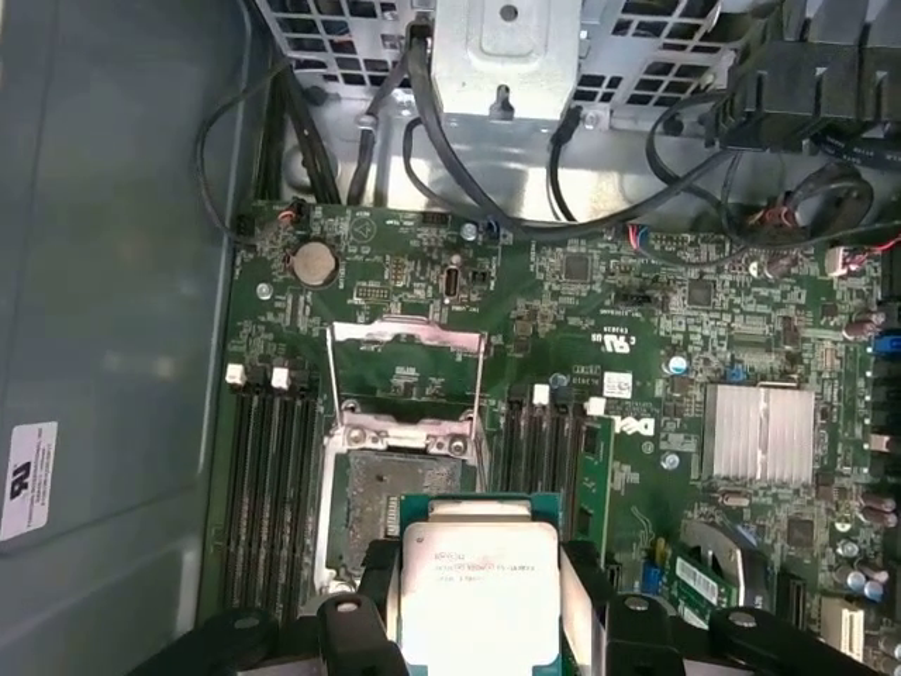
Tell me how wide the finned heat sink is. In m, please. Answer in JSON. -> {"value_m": 0.047}
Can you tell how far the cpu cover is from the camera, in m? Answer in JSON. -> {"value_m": 0.261}
